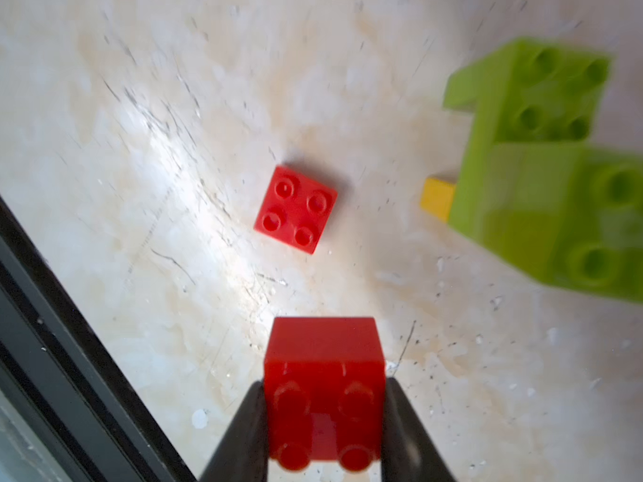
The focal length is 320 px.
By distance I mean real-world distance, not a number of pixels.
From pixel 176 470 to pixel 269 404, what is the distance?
177mm

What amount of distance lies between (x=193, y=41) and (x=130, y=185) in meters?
0.076

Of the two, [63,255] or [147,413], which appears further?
[147,413]

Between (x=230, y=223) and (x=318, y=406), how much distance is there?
11.0cm

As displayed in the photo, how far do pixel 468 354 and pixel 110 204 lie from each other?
8.47 inches

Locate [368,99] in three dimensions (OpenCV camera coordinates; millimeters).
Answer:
(24, -67, 155)

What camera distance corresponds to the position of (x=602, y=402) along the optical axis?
19.7 cm

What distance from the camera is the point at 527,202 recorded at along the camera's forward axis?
0.083m

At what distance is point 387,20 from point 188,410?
232 millimetres

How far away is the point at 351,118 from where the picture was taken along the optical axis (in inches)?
6.19

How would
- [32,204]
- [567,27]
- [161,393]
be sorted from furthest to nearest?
1. [161,393]
2. [32,204]
3. [567,27]

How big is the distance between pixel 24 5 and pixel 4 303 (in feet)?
0.487

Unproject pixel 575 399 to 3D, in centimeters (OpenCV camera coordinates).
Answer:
(15.2, 8.8, 19.7)

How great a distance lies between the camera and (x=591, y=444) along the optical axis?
0.205 meters

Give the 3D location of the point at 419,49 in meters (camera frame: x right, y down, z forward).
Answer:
(0.048, -0.087, 0.149)

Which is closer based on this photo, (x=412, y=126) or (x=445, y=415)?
(x=412, y=126)

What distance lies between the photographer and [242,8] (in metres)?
0.145

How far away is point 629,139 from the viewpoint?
159mm

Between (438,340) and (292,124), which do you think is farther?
(438,340)

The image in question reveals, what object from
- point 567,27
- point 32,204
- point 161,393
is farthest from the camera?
point 161,393

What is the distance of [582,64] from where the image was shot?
97 millimetres

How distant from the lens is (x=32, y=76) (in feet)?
0.504

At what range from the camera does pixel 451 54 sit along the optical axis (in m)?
0.149
